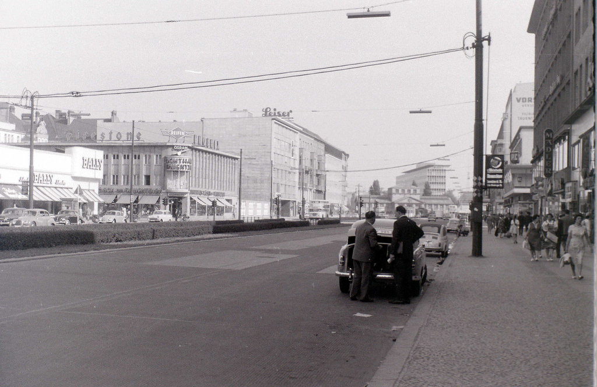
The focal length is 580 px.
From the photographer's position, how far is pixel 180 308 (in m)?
9.74

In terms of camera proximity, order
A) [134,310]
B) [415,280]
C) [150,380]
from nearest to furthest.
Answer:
[150,380] < [134,310] < [415,280]

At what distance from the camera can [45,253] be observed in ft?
61.4

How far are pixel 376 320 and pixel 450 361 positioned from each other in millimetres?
2839

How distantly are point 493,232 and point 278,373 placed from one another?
51790 mm

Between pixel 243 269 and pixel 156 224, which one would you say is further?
pixel 156 224

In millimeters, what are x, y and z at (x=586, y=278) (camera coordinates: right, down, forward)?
(7455, 2213, 14914)

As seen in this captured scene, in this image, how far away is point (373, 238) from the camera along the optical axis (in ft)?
35.8

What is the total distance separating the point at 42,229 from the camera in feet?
71.3

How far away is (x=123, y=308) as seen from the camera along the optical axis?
375 inches

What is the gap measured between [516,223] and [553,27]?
16.6m

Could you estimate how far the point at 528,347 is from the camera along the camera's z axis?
7.17 metres

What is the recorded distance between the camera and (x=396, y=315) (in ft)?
32.6

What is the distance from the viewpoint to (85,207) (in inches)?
2381

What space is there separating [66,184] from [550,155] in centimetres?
4350

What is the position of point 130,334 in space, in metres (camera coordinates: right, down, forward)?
(-2.21, 1.85, 7.55)

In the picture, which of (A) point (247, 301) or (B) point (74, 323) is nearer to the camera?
(B) point (74, 323)

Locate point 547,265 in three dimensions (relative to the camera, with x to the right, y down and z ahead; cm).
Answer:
(820, 237, 1898)

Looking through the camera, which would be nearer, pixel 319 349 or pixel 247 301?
pixel 319 349

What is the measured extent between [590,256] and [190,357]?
17392 millimetres

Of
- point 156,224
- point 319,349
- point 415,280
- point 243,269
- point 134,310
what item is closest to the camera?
point 319,349

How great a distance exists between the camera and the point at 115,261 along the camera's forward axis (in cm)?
1753

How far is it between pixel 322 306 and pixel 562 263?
819cm
